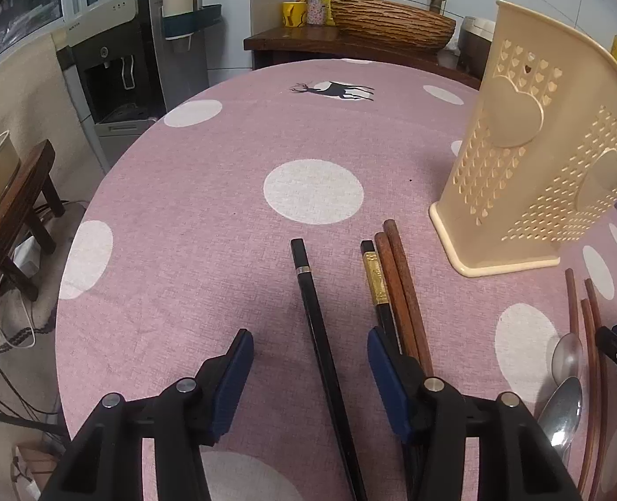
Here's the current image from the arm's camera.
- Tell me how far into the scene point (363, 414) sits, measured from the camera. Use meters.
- It's about 0.106 meters away.
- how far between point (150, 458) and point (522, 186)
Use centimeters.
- 22.0 centimeters or so.
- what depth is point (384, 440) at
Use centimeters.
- Depth: 9.8 centimeters.
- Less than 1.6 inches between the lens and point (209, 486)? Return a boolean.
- false
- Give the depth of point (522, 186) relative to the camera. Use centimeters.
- Roughly 9.3 centimeters.
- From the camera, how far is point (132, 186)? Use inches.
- Around 7.4 inches.
